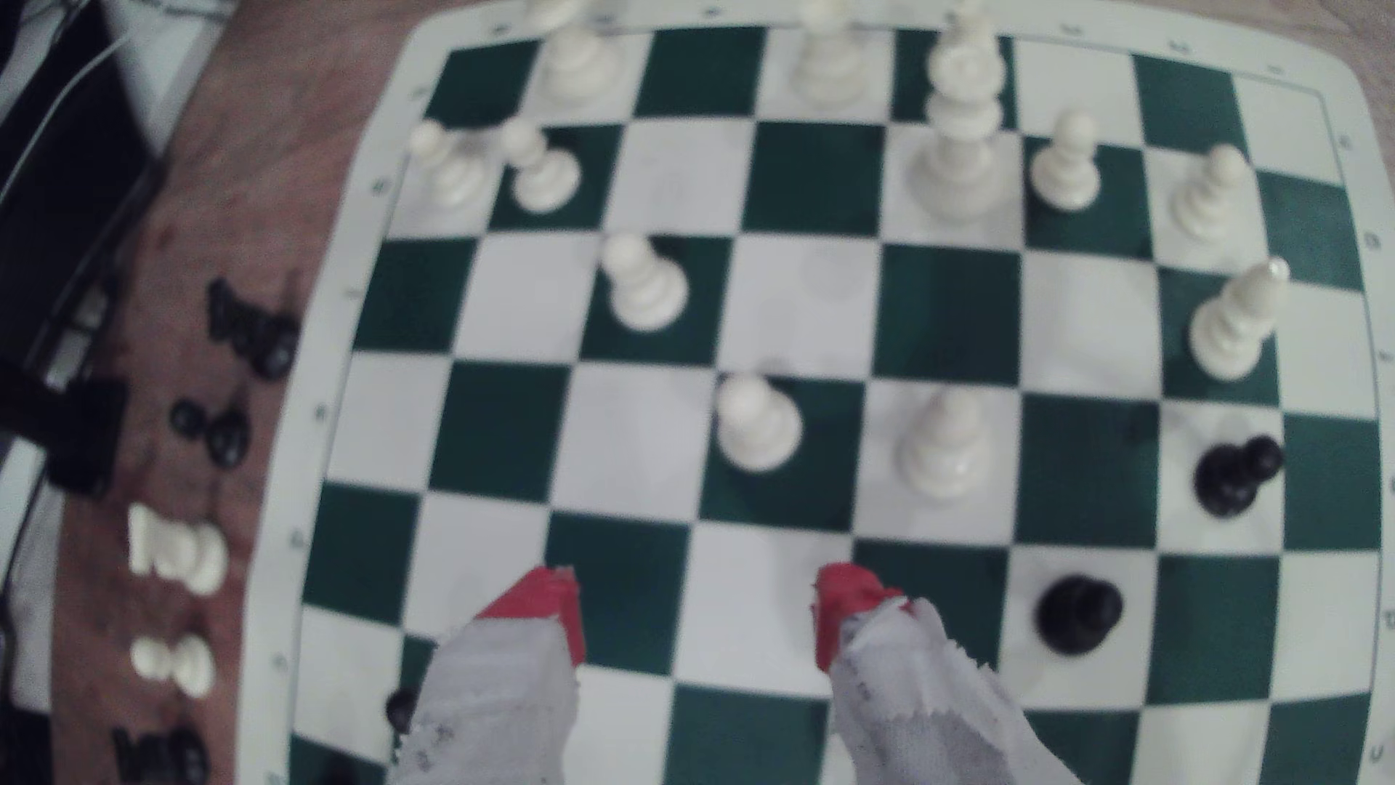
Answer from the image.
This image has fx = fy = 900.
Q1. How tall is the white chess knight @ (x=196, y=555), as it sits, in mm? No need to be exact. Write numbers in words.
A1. thirty-seven millimetres

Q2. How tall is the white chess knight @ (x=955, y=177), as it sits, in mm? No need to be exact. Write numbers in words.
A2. fifty-two millimetres

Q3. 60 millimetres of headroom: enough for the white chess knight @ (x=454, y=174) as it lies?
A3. yes

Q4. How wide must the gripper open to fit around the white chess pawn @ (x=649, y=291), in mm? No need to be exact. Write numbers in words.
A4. nineteen millimetres

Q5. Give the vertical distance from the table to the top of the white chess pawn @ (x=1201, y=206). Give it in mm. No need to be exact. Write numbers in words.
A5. twenty-eight millimetres

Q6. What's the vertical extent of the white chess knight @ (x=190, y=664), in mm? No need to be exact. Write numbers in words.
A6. thirty millimetres

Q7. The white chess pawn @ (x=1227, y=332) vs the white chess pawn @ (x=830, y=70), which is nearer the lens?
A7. the white chess pawn @ (x=1227, y=332)

